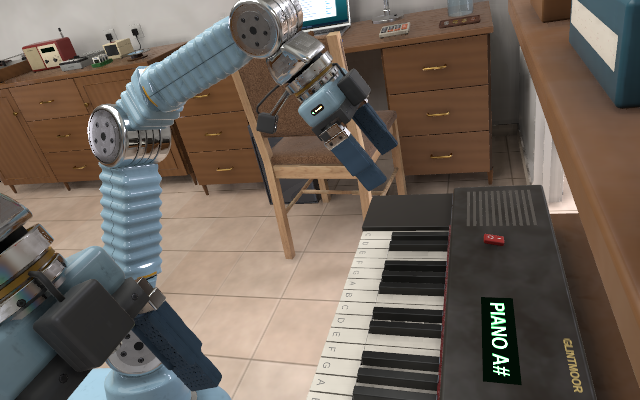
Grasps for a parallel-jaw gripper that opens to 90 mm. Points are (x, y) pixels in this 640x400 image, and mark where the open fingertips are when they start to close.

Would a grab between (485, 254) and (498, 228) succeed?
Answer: Yes

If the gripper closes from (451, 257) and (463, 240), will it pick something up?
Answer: No

